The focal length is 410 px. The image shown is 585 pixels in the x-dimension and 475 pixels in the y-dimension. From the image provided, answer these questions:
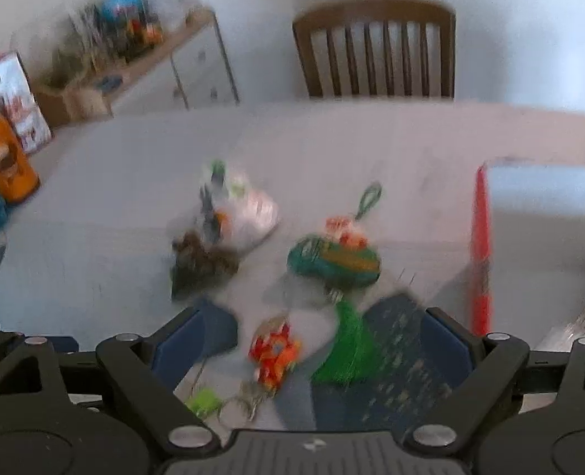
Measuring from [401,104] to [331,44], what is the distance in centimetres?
63.1

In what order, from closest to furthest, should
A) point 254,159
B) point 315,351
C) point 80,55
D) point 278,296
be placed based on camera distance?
point 315,351 → point 278,296 → point 254,159 → point 80,55

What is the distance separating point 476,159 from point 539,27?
0.90 metres

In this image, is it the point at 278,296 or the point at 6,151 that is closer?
the point at 278,296

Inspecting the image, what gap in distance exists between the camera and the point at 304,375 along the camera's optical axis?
0.32 meters

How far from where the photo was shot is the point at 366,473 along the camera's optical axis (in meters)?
0.05

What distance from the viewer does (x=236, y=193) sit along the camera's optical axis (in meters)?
0.42

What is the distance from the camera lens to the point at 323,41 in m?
1.11

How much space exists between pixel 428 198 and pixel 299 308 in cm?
18.8

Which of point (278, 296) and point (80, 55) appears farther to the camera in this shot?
point (80, 55)

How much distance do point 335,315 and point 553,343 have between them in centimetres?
18.5

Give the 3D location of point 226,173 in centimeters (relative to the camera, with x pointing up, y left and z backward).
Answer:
(7.5, 7.8, -48.3)

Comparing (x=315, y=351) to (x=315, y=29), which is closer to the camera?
(x=315, y=351)

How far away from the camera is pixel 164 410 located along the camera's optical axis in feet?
0.21

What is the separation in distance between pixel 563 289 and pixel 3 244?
750 mm

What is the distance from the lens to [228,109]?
69.4cm

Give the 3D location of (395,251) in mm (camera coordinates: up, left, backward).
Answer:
(-14, -99, -390)

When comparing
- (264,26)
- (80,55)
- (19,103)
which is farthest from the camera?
(264,26)

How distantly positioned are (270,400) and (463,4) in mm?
1182

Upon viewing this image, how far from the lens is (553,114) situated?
496mm

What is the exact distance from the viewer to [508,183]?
285 mm

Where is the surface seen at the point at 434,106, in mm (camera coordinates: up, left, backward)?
(190, -207, -563)

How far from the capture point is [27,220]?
1.935 ft
